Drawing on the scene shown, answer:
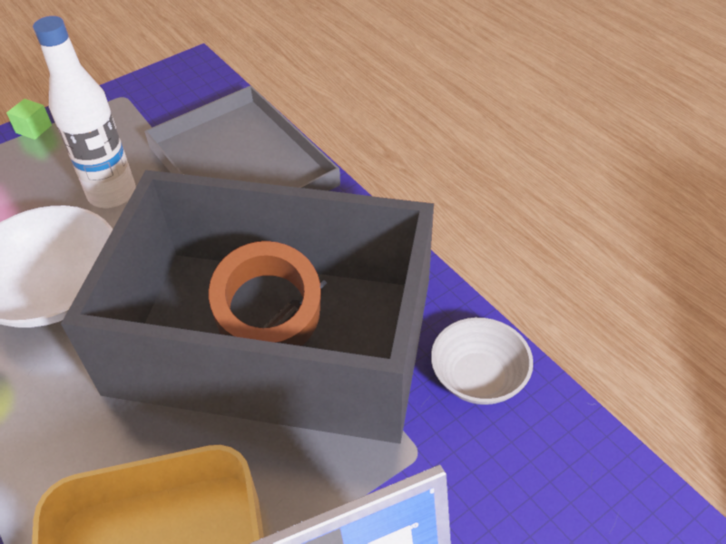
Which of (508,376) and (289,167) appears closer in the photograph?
(508,376)

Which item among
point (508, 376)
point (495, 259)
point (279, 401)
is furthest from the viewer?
point (495, 259)

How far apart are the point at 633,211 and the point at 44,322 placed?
1831 millimetres

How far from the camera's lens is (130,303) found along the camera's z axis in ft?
2.51

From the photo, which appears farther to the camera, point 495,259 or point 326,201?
point 495,259

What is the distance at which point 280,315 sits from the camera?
0.78 m

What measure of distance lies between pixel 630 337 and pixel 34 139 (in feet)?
4.84

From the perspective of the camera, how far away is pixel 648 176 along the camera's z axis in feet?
7.56

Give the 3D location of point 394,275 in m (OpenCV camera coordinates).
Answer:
(0.034, 0.003, 0.822)

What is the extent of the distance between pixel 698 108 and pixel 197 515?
2348 mm

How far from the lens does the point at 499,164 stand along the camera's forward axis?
7.722 ft

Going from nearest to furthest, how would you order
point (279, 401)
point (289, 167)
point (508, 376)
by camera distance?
1. point (279, 401)
2. point (508, 376)
3. point (289, 167)

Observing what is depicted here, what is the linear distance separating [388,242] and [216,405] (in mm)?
236

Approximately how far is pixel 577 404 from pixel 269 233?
357 millimetres

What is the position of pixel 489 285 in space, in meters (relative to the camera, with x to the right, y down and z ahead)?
(0.339, 0.035, 2.044)

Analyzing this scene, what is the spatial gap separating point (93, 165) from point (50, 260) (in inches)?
4.68

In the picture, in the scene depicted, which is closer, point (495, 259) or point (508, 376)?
point (508, 376)

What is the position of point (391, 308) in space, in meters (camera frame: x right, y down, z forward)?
(0.030, 0.039, 0.811)

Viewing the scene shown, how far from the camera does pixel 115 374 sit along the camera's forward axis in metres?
0.71

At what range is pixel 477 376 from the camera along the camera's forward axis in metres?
0.75

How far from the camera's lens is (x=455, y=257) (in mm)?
2112

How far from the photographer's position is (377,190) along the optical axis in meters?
2.29

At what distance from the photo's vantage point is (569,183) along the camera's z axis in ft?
7.52
